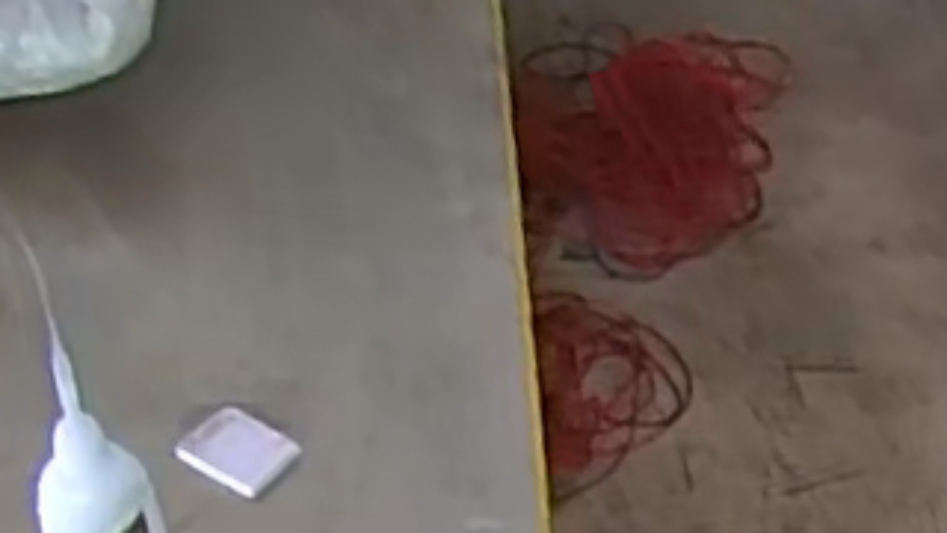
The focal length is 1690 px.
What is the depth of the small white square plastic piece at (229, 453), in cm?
62.6
